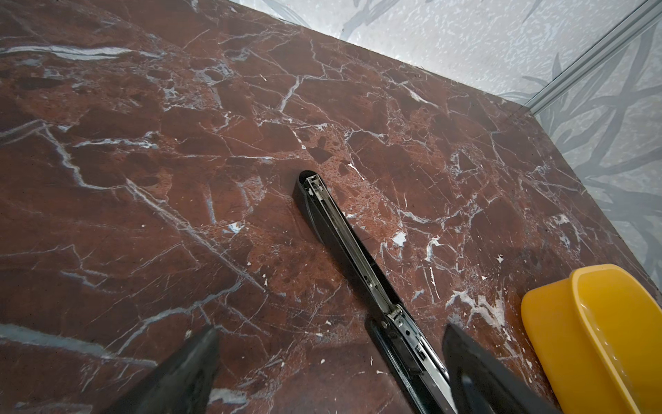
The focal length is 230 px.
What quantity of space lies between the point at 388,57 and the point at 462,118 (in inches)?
7.40

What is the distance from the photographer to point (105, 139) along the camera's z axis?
198mm

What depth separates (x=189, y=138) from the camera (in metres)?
0.227

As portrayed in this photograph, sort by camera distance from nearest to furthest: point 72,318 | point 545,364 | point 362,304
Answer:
point 72,318 < point 362,304 < point 545,364

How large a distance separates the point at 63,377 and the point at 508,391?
0.699ft

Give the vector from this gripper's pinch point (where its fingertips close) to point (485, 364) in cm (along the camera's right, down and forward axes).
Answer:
(4.8, -0.6, -2.4)

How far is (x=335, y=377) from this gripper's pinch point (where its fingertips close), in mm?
111

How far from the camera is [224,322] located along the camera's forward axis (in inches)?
6.64

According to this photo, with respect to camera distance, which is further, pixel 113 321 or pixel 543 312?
pixel 543 312

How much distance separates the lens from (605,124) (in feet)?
1.829

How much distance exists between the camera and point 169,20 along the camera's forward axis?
29.3cm

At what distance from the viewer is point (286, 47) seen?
1.172ft

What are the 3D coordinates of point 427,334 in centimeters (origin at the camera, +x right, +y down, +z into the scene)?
(9.3, 11.5, 22.1)

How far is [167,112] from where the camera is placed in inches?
9.11

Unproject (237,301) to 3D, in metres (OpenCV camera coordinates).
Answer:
(-0.071, 0.068, 0.178)

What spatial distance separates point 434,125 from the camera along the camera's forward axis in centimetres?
41.0

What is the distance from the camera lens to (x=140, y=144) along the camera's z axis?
0.679 ft

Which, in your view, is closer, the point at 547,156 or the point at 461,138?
the point at 461,138

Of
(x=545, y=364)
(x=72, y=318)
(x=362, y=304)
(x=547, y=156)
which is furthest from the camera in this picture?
(x=547, y=156)

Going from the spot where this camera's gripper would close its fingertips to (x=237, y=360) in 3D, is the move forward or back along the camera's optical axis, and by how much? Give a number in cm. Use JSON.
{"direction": "forward", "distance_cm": 6.7}

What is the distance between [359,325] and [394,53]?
520mm

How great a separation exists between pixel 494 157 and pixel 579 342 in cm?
31.0

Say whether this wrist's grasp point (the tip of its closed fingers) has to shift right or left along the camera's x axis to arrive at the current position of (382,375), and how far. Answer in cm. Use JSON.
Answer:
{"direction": "right", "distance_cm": 4.4}

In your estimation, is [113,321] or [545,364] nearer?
[113,321]

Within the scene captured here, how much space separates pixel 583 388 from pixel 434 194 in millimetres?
222

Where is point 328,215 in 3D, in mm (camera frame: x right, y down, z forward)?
(-2, 8, 209)

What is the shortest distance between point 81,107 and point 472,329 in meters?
0.419
